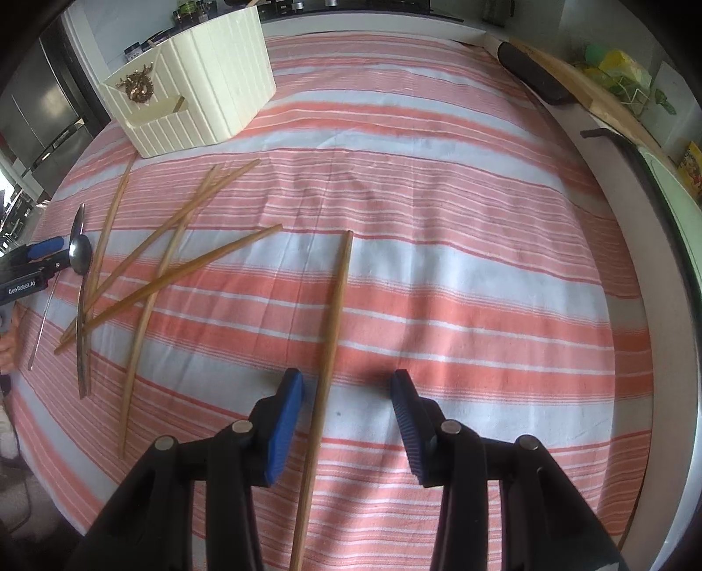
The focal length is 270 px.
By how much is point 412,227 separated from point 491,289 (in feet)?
0.193

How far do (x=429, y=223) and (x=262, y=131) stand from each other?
0.578ft

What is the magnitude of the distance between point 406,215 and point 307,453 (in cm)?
14.3

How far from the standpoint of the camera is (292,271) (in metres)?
0.150

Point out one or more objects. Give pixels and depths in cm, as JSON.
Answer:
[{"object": "lone chopstick", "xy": [331, 325], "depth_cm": 13.5}]

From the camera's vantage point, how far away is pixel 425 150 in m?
0.181

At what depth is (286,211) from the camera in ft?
0.545

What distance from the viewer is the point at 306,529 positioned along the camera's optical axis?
9.7 centimetres

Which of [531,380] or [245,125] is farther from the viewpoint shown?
[245,125]

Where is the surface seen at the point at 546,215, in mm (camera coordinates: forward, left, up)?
(155, -151, 67)

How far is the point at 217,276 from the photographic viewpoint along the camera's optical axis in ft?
0.499

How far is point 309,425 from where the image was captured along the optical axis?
0.387 ft

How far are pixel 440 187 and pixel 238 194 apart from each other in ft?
0.474

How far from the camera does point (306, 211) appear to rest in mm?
164

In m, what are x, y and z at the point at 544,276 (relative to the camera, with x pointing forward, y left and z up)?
(0.138, -0.126, 0.017)

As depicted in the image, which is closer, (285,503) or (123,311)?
(285,503)

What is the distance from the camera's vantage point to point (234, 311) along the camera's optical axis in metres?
0.143

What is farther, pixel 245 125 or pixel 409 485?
pixel 245 125
